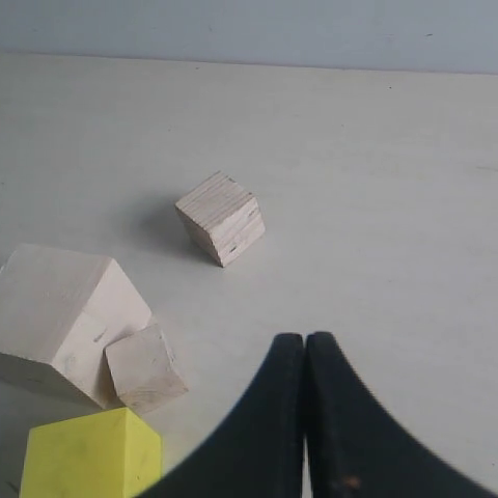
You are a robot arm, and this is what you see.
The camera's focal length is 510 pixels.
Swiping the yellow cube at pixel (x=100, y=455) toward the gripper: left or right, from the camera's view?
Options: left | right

right

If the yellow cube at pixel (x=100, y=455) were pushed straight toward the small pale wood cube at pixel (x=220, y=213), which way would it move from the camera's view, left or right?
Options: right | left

right

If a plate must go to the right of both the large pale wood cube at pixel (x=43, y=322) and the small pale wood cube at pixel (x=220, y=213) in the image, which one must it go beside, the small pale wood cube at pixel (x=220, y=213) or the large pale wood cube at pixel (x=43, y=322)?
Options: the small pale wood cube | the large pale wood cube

the small pale wood cube

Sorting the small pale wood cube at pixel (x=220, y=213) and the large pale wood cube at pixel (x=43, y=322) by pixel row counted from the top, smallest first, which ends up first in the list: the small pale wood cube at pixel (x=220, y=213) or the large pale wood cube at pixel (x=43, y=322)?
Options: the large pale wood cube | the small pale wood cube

the small pale wood cube

